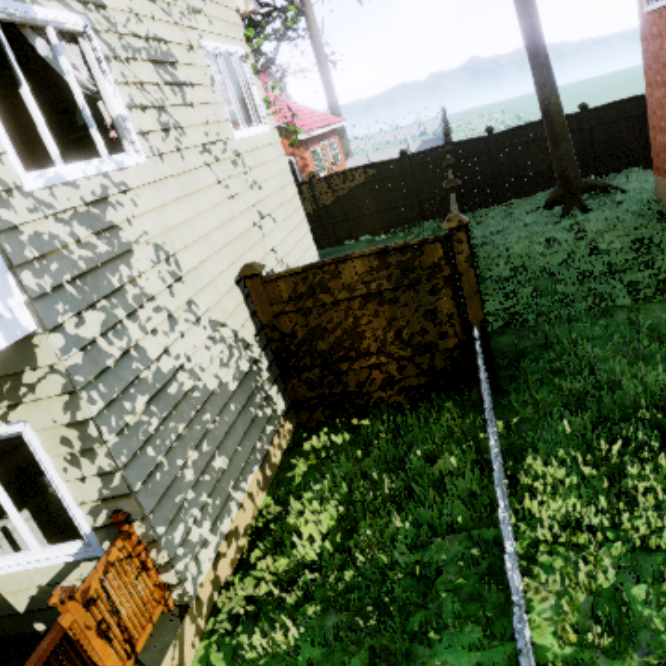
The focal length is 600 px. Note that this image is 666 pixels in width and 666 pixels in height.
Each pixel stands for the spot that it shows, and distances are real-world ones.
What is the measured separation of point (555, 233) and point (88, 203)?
11411mm

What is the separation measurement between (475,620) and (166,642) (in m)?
2.64

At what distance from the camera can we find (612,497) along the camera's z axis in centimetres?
526

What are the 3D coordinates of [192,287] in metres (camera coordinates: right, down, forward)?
(-1.51, -0.51, 7.13)

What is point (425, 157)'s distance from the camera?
1964 cm

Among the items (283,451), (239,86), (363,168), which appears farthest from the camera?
(363,168)

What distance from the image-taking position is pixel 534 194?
19.4 metres

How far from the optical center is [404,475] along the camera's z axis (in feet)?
21.9

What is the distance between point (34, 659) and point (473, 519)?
3.83 meters

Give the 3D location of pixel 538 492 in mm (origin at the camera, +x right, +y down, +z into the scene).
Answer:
(2166, 1670, 5920)

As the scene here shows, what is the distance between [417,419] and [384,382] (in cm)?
75

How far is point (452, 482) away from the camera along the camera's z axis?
21.3 ft

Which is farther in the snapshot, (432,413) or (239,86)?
(239,86)

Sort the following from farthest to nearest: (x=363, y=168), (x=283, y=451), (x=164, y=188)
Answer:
(x=363, y=168)
(x=283, y=451)
(x=164, y=188)

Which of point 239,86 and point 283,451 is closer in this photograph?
point 283,451

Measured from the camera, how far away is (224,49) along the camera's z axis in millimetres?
10031

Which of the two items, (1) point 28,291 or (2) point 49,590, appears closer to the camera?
(1) point 28,291

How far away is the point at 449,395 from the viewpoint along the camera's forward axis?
27.6 ft

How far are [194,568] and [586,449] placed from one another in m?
4.29

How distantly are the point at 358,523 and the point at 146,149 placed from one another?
463 cm

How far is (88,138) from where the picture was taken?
30.6 ft

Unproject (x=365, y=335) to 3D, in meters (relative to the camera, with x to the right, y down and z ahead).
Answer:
(0.50, 0.04, 8.29)

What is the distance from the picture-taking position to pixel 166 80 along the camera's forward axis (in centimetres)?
774
